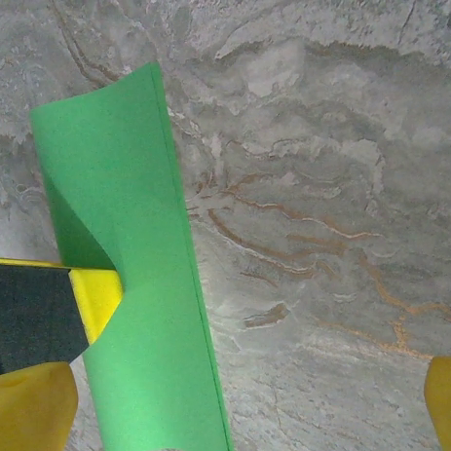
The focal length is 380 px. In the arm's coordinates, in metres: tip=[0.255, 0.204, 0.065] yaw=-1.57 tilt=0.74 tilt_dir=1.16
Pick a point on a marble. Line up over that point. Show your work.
Marble: pixel (367, 160)
Going straight down, the gripper lands at: (343, 316)
Gap right in the image ≈ 0.008 m
Gap up in the image ≈ 0.053 m
Image right, in the arm's axes = (cos(yaw), sin(yaw)) = (cos(-1.57), sin(-1.57)) = (0.001, -1.000)
Image up, in the arm's axes = (-sin(yaw), cos(yaw)) = (1.000, 0.001)
Move = gap right × image right + gap up × image up = 0.008 × (0.001, -1.000) + 0.053 × (1.000, 0.001) = (0.053, -0.008) m
Target = tip + move = (0.255, 0.204) + (0.053, -0.008) = (0.308, 0.196) m
Distance to move = √(0.053² + (-0.008)²) = 0.054 m
Lined up already (within 0.02 m)? 0.054 ≥ 0.02, so no
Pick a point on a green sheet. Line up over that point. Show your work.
Green sheet: pixel (103, 141)
Going straight down, the gripper lands at: (343, 316)
Gap right in the image ≈ -0.132 m
Gap up in the image ≈ 0.066 m
Image right, in the arm's axes = (cos(yaw), sin(yaw)) = (cos(-1.57), sin(-1.57)) = (0.001, -1.000)
Image up, in the arm's axes = (-sin(yaw), cos(yaw)) = (1.000, 0.001)
Move = gap right × image right + gap up × image up = -0.132 × (0.001, -1.000) + 0.066 × (1.000, 0.001) = (0.066, 0.132) m
Target = tip + move = (0.255, 0.204) + (0.066, 0.132) = (0.321, 0.336) m
Distance to move = √(0.066² + 0.132²) = 0.148 m
Lined up already (within 0.02 m)? 0.148 ≥ 0.02, so no
